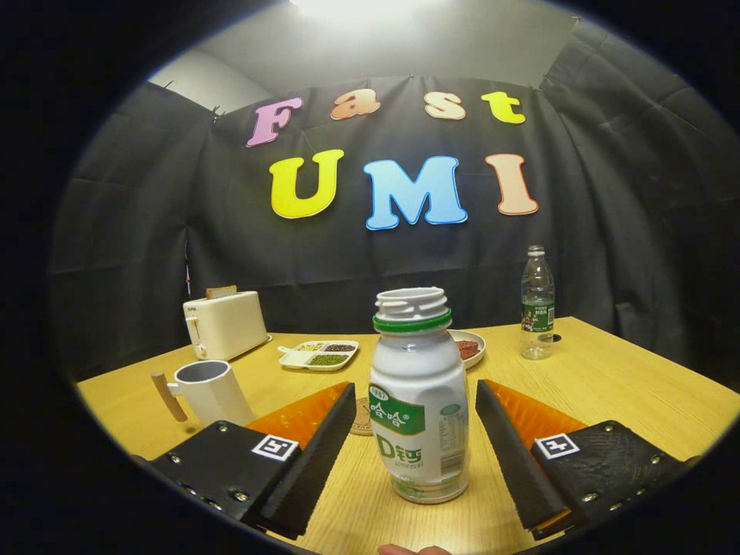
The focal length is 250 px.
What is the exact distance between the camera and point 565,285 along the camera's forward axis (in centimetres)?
70.4

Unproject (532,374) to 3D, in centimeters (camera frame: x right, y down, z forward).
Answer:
(25.1, 17.8, 31.3)

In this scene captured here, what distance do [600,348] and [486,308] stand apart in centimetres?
46.2

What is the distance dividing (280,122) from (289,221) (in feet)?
2.034

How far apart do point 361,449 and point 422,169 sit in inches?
35.64

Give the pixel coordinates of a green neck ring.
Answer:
(413, 325)

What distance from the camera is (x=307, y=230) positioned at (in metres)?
0.887

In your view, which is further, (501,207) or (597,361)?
(501,207)

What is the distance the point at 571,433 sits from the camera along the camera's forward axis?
52 mm

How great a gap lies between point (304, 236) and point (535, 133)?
1.050m

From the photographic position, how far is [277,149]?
0.930 metres

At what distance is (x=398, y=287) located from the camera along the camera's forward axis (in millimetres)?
823

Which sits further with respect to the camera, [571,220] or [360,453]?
[571,220]

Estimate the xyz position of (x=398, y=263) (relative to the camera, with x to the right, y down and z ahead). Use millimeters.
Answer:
(91, -54, 824)

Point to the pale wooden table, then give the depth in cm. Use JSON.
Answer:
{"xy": [613, 385], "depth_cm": 19.2}

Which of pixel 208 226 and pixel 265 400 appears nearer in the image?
pixel 265 400

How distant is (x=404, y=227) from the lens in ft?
2.698

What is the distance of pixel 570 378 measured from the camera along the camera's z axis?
26.0 cm

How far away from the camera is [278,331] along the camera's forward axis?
90.7 cm
